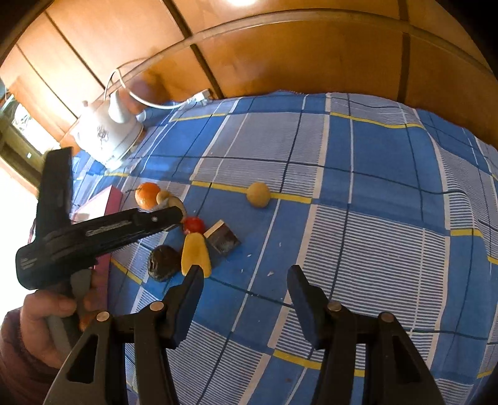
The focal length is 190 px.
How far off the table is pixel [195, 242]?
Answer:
Roughly 2.4 centimetres
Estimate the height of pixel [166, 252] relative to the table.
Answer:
Roughly 1.9 centimetres
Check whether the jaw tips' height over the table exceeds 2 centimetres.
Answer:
Yes
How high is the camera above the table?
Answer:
Roughly 18.2 centimetres
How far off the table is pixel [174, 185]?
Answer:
Roughly 0.0 centimetres
